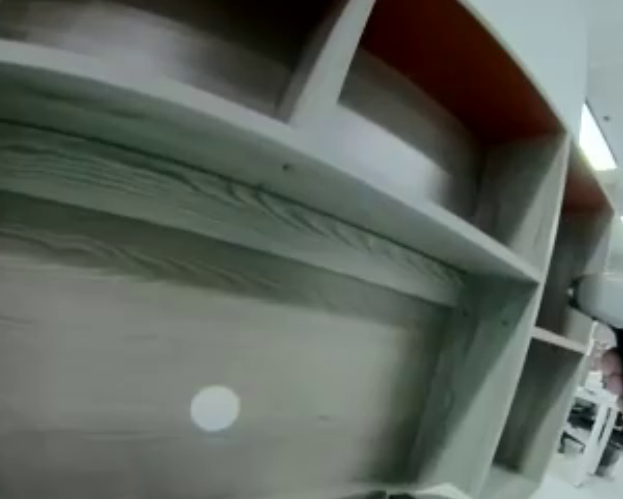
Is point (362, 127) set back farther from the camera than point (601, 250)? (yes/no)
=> No.
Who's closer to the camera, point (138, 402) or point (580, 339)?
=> Point (138, 402), it seems.
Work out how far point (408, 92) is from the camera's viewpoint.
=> Its depth is about 15.6 inches.
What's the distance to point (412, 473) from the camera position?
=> Approximately 15.0 inches.
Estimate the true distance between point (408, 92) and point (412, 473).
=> The distance is about 21.7 inches.
